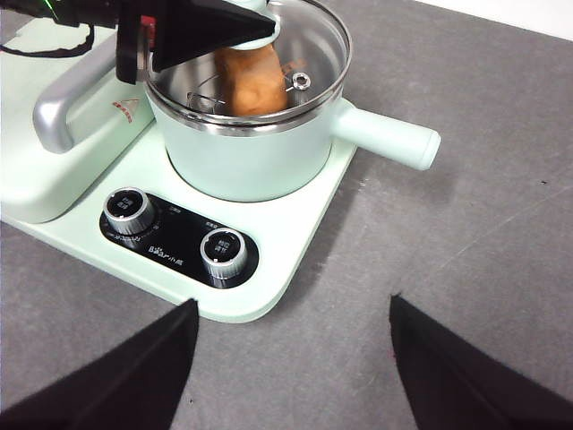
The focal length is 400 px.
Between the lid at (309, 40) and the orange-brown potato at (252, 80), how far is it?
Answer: Roughly 6.4 cm.
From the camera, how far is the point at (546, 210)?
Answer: Roughly 41.5 cm.
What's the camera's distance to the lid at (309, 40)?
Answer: Roughly 33.1 cm.
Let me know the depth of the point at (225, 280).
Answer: Roughly 29.9 cm.
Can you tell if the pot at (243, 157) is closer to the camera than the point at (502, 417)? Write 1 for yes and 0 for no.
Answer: 0
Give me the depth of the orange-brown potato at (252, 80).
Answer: Roughly 30.7 cm.
